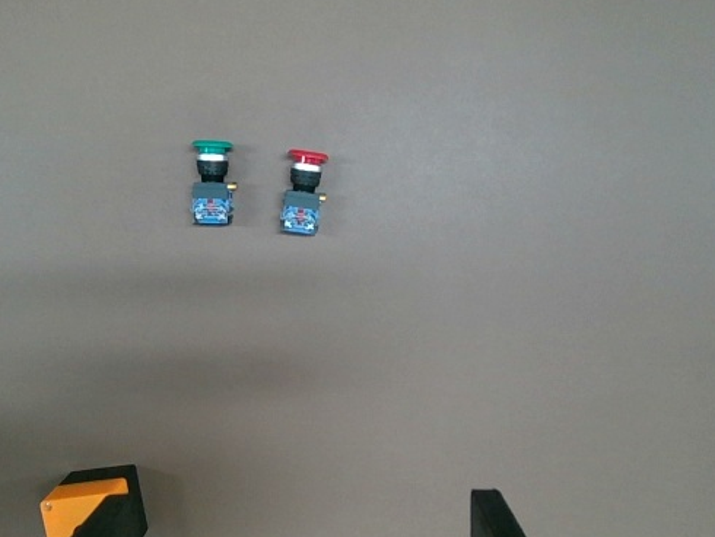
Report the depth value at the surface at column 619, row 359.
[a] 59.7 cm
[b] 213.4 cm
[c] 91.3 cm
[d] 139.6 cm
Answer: [a] 59.7 cm
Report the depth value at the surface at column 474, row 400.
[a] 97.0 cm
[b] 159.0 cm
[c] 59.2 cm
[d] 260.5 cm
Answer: [c] 59.2 cm
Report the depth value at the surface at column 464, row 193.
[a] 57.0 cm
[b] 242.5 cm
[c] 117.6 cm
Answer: [a] 57.0 cm
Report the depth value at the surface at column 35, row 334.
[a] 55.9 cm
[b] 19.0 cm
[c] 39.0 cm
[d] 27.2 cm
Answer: [a] 55.9 cm
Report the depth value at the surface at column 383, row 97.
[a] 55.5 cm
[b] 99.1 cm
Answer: [a] 55.5 cm
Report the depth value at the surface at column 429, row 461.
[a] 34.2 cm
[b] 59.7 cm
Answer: [b] 59.7 cm
